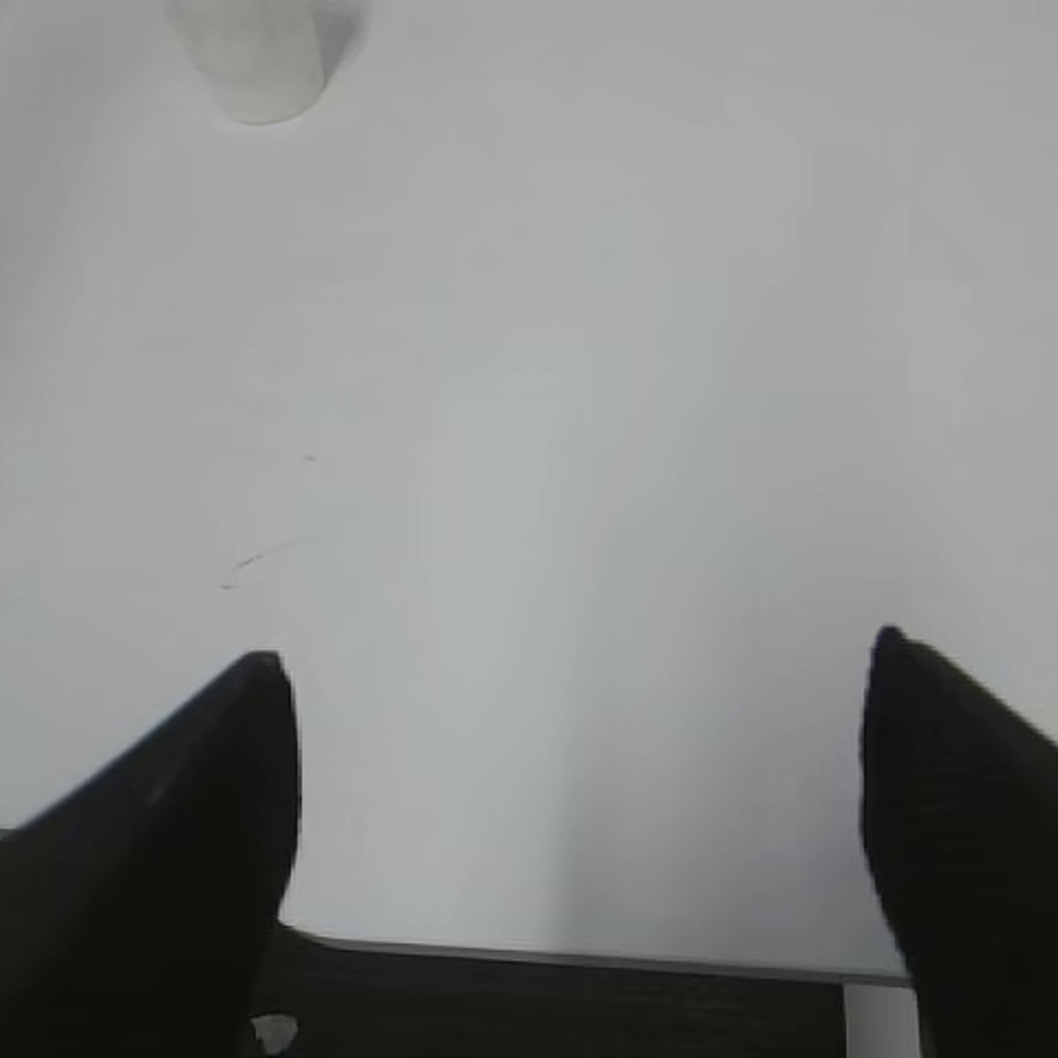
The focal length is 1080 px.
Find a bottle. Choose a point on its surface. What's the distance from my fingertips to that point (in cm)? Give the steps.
Where the fingertips would meet: pixel (578, 716), depth ≈ 12.1 cm
Bottle: pixel (254, 49), depth ≈ 47.5 cm
Forward = object depth - fingertip depth = 47.5 - 12.1 = 35.4 cm
Right of the fingertips ≈ -14.5 cm
Down from the fingertips ≈ -21.7 cm
Distance = sqrt(forward^2 + right^2 + down^2) = sqrt(35.4^2 + (-14.5)^2 + (-21.7)^2) = 44.0 cm
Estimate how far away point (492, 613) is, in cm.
36.4
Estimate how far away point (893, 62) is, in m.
0.514
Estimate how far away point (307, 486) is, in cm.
39.6
